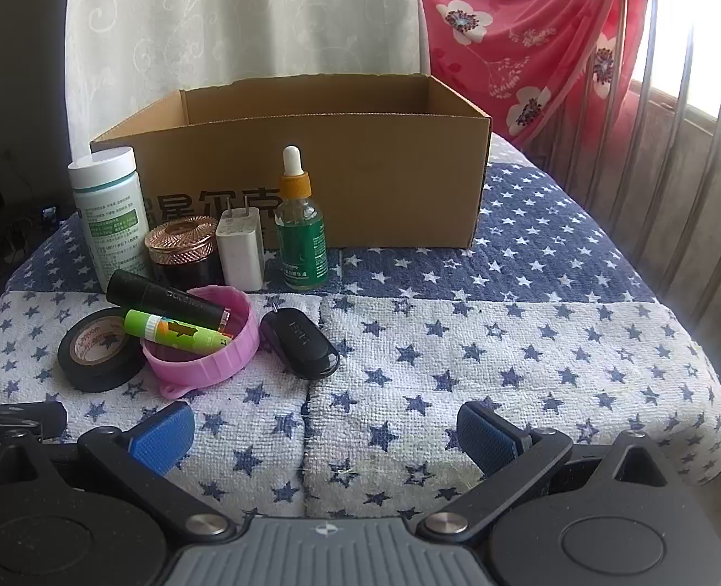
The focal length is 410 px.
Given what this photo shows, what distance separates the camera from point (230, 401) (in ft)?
0.677

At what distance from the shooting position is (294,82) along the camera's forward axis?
0.430 meters

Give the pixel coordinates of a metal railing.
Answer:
(668, 152)

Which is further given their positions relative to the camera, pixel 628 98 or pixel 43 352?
pixel 628 98

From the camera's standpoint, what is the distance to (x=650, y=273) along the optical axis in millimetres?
962

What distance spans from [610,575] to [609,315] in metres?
0.276

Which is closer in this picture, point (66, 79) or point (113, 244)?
point (113, 244)

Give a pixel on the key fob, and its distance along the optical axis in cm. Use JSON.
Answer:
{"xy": [300, 342], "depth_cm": 22.1}

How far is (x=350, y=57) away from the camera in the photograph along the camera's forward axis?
1071 mm

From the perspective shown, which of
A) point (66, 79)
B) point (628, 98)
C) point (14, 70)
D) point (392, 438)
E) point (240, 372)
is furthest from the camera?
point (14, 70)

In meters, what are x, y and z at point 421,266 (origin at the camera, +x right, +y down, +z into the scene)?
(0.047, -0.020, 0.312)

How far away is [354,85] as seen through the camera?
43.5cm

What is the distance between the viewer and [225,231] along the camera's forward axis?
0.263 metres

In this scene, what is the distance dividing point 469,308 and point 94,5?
636mm

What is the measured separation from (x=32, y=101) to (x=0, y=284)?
1.009 meters

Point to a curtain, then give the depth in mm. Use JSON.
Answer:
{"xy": [231, 9], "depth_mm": 814}

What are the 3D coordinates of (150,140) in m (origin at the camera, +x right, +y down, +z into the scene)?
(-0.152, -0.114, 0.259)

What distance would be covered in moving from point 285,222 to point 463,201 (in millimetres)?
138

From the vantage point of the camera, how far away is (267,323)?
237 millimetres

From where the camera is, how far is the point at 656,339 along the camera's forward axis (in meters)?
0.248
